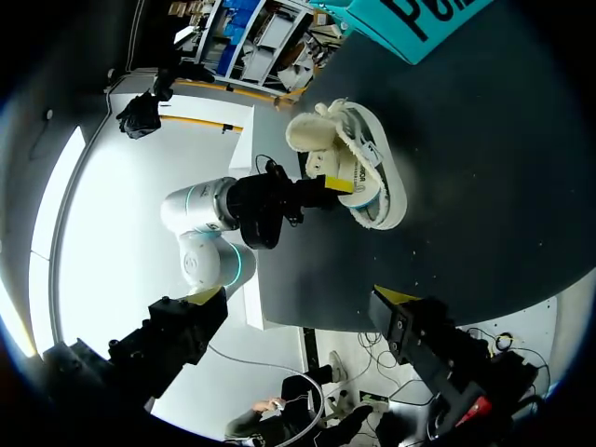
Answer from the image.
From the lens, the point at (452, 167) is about 7.2 inches away.
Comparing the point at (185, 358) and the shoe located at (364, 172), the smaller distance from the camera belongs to the point at (185, 358).
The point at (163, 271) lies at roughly 46.5 inches from the camera.
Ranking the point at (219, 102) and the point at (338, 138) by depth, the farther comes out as the point at (219, 102).
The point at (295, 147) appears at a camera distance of 11.5 inches.
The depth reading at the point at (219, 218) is 11.9 inches.
